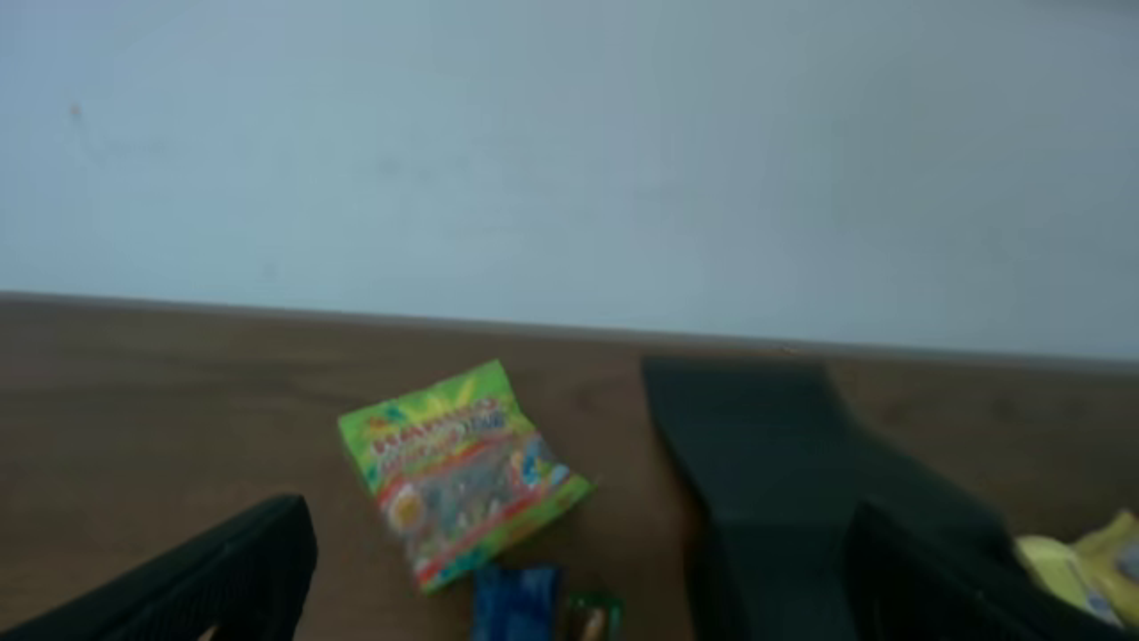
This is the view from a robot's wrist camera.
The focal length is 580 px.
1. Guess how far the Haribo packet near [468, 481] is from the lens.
The camera is 43cm from the Haribo packet near [468, 481].
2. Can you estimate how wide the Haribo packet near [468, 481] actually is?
It measures about 13cm.
